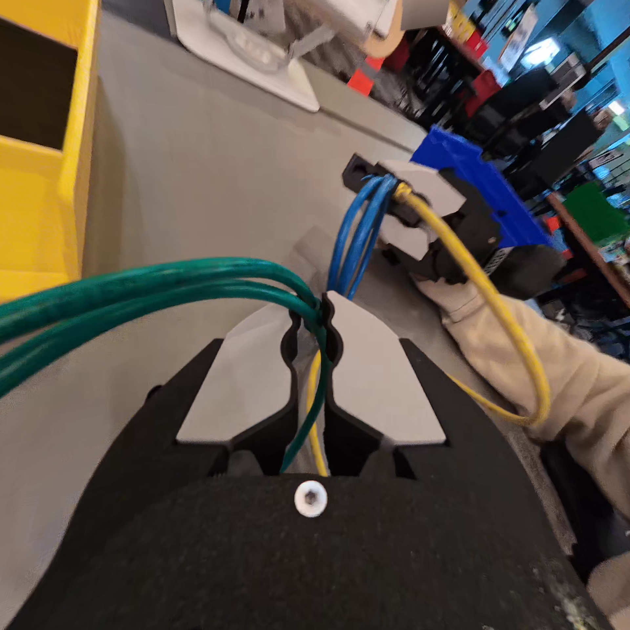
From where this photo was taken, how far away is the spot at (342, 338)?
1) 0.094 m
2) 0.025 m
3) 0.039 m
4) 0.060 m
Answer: 1)
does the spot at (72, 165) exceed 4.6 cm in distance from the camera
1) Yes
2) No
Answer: 1)
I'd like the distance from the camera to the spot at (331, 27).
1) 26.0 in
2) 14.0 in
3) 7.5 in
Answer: 2)
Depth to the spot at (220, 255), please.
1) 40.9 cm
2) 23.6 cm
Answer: 2)
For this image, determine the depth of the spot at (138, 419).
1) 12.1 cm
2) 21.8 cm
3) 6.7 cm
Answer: 3)
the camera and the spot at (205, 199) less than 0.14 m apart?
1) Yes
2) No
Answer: 2)
